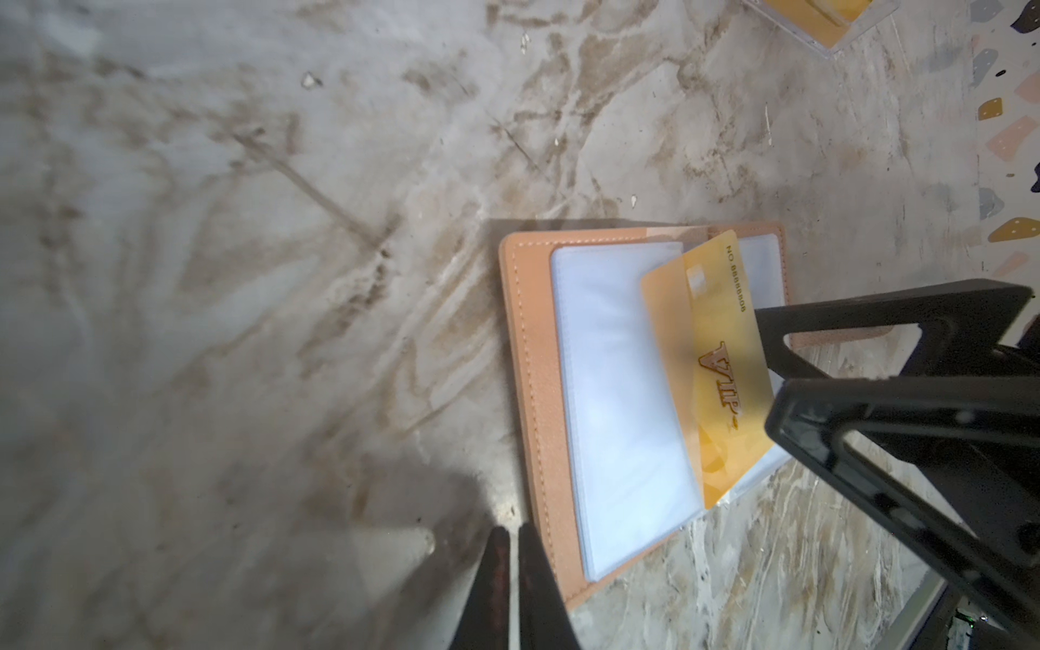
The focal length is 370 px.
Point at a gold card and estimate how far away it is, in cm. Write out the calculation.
Pixel: (695, 292)
Edge pixels: (686, 252), (742, 476)
Apparent size = sqrt((742 - 686)**2 + (476 - 252)**2) = 231 px
True size ~ 7.9 cm
Distance from the camera = focal length * true size / apparent size = 370 * 7.9 / 231 = 12.7 cm
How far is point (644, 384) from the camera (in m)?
0.12
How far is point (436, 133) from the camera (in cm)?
9.6
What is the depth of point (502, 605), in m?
0.07
